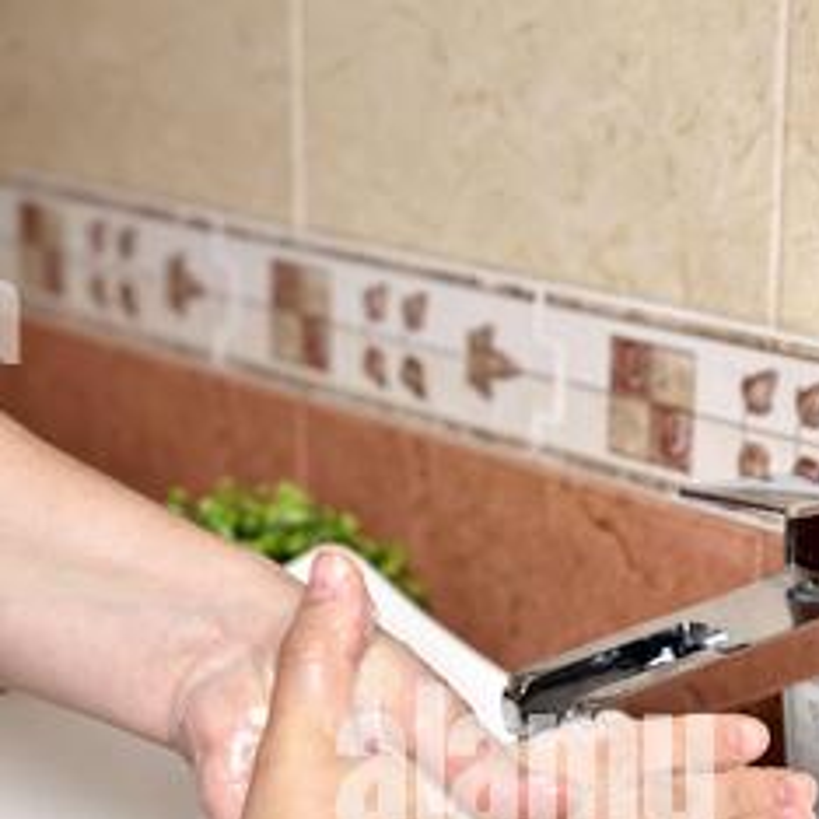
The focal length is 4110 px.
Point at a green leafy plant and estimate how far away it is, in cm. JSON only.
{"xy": [292, 526], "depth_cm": 149.4}
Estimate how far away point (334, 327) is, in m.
1.625
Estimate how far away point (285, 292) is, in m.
1.653
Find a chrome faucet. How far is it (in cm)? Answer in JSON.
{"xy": [810, 589], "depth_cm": 129.6}
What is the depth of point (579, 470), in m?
1.502
